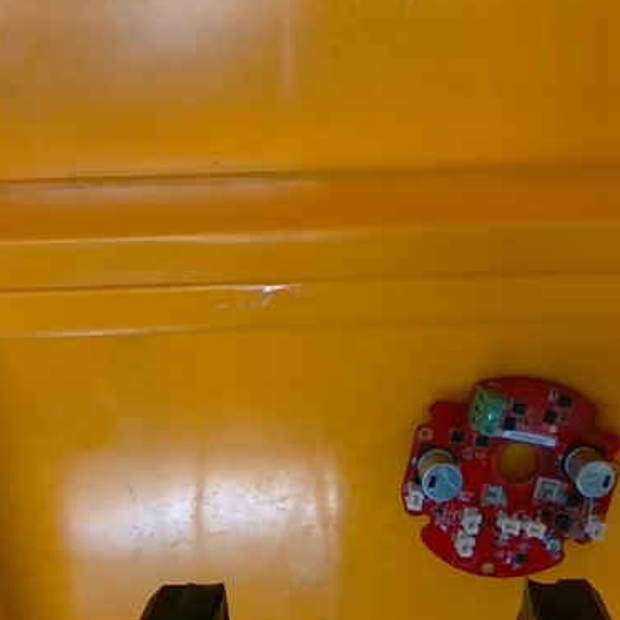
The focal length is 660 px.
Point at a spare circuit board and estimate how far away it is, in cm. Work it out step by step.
Position in the image: (514, 476)
Edges: (411, 453), (610, 501)
Size in pixels = √((610 − 411)² + (501 − 453)²) = 205 px
Real size ≈ 8.9 cm
Distance = focal length × real size ÷ size in pixels = 660 × 8.9 ÷ 205 = 28.7 cm
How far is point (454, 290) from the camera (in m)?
0.19
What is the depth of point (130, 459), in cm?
27.8
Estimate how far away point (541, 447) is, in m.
0.28
